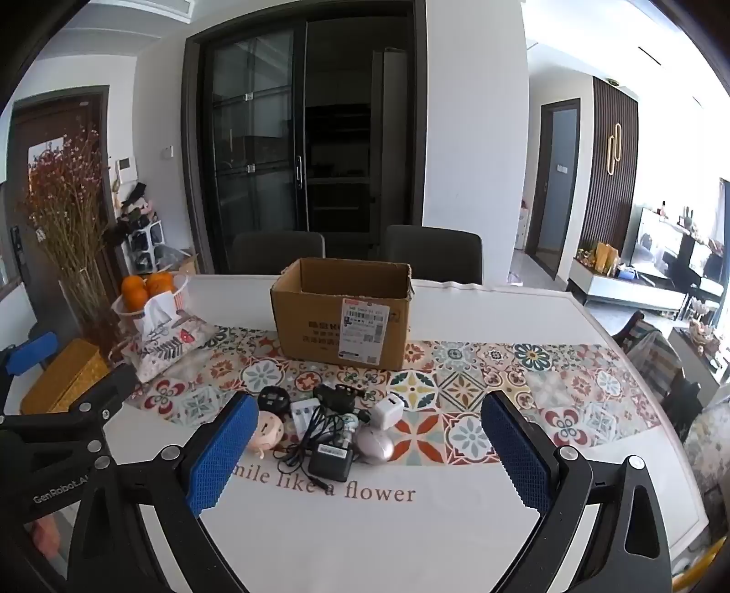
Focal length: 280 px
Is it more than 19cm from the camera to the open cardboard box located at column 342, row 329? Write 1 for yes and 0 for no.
1

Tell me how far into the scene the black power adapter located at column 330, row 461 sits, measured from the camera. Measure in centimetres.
~32.6cm

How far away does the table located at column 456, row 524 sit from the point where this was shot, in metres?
~0.266m

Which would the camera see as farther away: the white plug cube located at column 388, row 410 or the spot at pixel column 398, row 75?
the spot at pixel column 398, row 75

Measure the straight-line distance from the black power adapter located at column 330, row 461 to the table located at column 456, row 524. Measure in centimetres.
~18.4cm

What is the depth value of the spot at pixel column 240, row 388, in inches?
~18.3in

